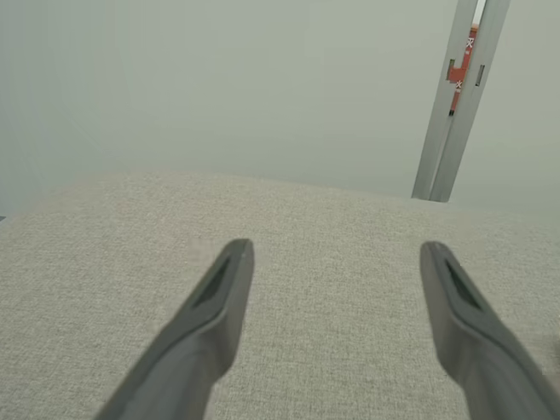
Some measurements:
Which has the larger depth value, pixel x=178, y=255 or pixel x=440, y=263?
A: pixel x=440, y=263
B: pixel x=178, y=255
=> B: pixel x=178, y=255
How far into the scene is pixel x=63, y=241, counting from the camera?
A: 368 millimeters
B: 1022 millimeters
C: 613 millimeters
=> A: 368 millimeters
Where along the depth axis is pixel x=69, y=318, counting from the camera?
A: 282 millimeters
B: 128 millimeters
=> A: 282 millimeters
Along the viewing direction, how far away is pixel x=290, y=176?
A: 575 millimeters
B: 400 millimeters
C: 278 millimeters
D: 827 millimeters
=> D: 827 millimeters
